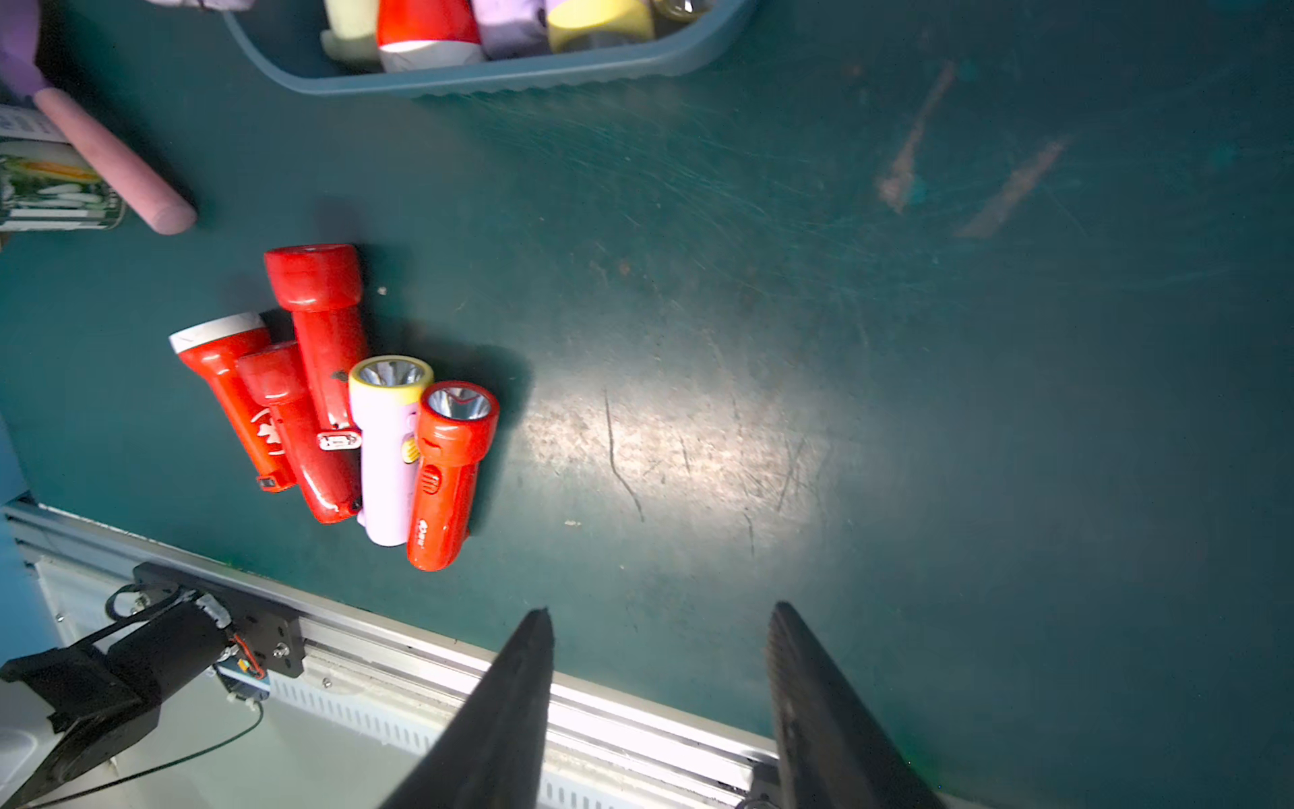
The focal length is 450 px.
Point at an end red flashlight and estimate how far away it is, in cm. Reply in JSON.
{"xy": [317, 284], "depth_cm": 26.3}
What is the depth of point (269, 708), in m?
0.472
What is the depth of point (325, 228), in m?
0.296
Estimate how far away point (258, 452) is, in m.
0.314
